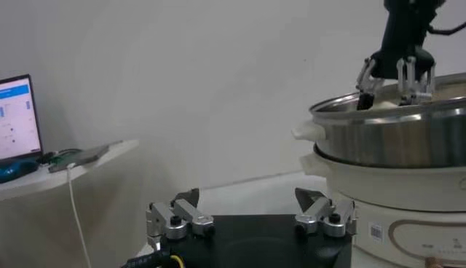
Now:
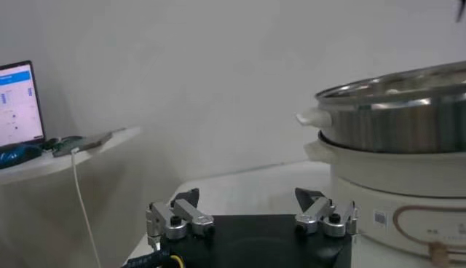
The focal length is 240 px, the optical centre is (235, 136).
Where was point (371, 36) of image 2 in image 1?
[365, 47]
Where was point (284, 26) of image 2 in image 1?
[279, 38]
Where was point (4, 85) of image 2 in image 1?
[3, 99]
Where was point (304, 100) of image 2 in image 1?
[298, 113]
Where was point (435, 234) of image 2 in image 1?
[431, 249]
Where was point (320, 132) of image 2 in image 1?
[315, 145]
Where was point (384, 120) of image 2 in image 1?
[377, 135]
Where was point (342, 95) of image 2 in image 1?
[336, 107]
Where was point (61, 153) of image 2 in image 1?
[57, 168]
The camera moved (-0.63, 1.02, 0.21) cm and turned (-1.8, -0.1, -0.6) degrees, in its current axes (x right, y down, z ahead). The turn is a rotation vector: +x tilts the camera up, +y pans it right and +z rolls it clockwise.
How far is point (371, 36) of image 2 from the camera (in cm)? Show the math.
Same point in image 1: (365, 47)
Lens distortion: small
With the camera's turn undone = (365, 47) rotated by (1.8, 0.1, 0.6) degrees = (368, 40)
Disparity in y = 40 - 36 = 4 px, too small to triangulate
Estimated depth ≈ 65.0 cm
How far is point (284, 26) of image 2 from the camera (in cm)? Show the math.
Same point in image 1: (279, 38)
Lens distortion: small
With the camera's turn undone = (279, 38) rotated by (1.8, 0.1, 0.6) degrees = (281, 30)
Disparity in y = 30 - 26 = 4 px, too small to triangulate
Estimated depth ≈ 66.5 cm
